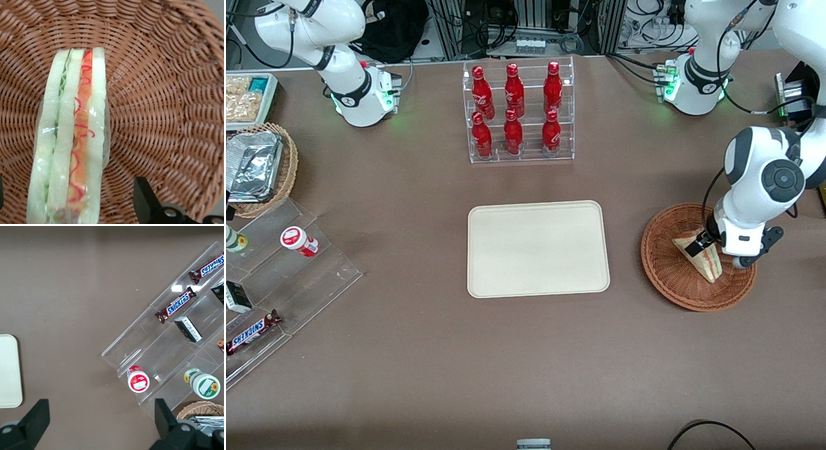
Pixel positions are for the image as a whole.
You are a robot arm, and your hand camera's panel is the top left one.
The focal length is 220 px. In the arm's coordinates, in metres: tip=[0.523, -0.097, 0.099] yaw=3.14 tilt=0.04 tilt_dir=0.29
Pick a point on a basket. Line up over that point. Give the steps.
Basket: at (177, 99)
Going straight down, the gripper lands at: (70, 180)
Offset right in the picture ≈ 0.106 m
Offset up in the picture ≈ 0.047 m
Picture right, in the arm's axes = (cos(yaw), sin(yaw)) = (cos(3.14), sin(3.14)) = (-1.000, 0.002)
Picture up, in the arm's axes = (-sin(yaw), cos(yaw)) = (-0.002, -1.000)
Move = offset right × picture right + offset up × picture up = 0.106 × (-1.000, 0.002) + 0.047 × (-0.002, -1.000) = (-0.106, -0.047) m
Target = tip + move = (0.523, -0.097) + (-0.106, -0.047) = (0.417, -0.144) m
Distance to move = √((-0.106)² + (-0.047)²) = 0.116 m
Lined up before the move (within 0.02 m)? 0.116 ≥ 0.02, so no
